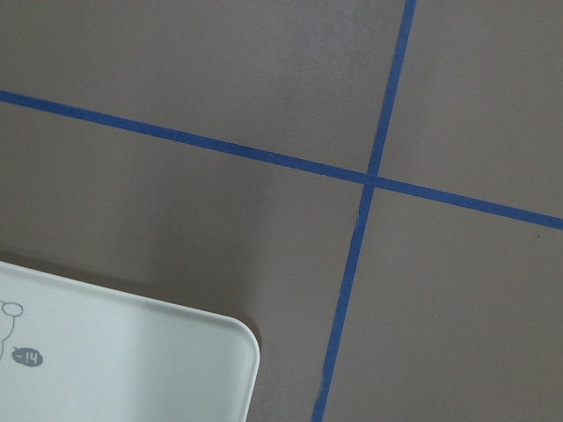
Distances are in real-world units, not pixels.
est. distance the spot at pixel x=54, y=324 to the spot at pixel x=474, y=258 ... 39.0cm
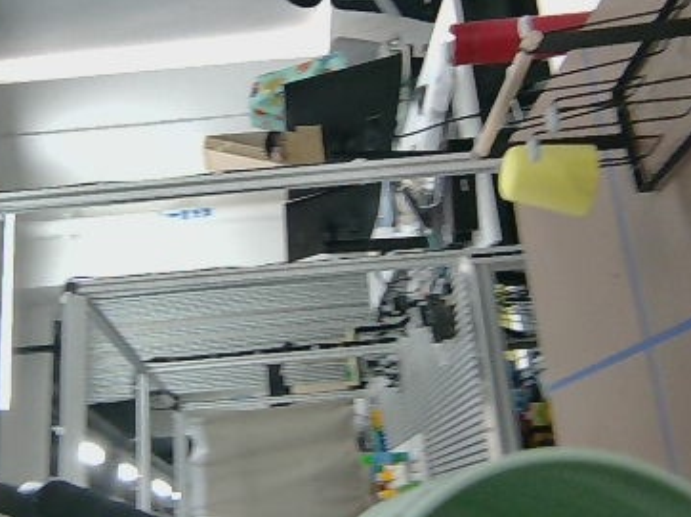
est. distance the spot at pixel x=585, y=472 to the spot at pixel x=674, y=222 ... 83.3cm
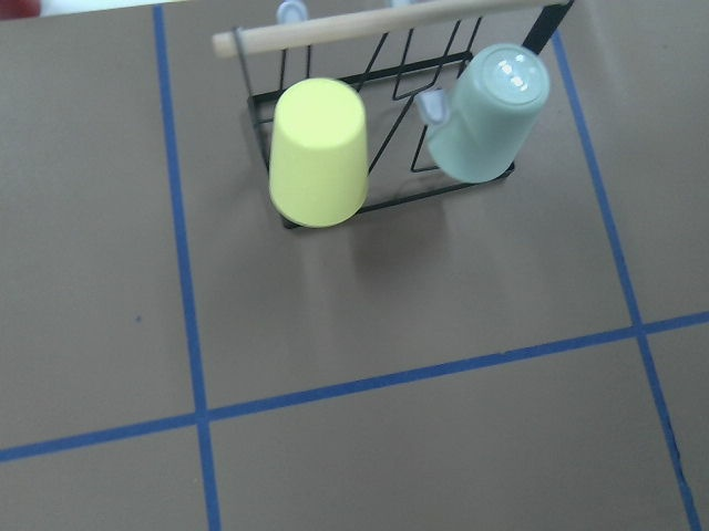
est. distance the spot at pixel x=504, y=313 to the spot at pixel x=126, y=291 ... 34.1cm
